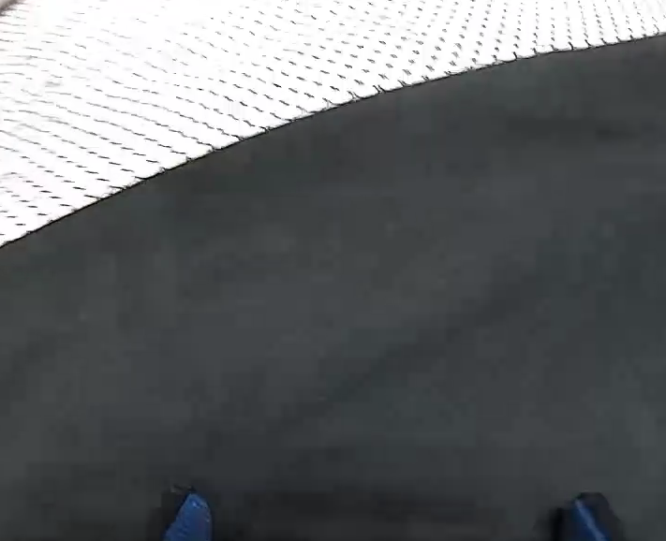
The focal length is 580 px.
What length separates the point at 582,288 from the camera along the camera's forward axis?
0.14 metres

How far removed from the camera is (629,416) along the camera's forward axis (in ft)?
0.39

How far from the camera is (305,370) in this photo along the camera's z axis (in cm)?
14.0

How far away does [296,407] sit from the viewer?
13.4 centimetres

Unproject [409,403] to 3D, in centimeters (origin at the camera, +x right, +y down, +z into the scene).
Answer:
(1.8, 3.1, 13.0)

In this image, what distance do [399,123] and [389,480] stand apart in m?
0.12

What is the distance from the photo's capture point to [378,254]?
0.16 meters

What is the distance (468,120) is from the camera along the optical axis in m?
0.19

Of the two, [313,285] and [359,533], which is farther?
[313,285]

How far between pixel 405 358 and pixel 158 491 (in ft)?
0.22

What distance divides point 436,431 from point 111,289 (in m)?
0.10

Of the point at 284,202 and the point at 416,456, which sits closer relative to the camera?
the point at 416,456

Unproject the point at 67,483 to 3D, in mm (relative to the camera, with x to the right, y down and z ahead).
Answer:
(-66, 49, 123)

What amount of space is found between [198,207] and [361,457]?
0.326ft

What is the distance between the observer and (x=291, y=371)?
0.462ft

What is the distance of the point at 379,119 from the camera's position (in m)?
0.19

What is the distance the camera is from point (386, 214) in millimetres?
168

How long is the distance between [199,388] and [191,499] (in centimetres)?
3.6

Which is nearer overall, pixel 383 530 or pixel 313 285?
pixel 383 530

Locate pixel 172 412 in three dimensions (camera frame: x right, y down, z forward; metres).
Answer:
(-0.040, 0.034, 0.136)

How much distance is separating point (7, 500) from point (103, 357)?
0.05 meters
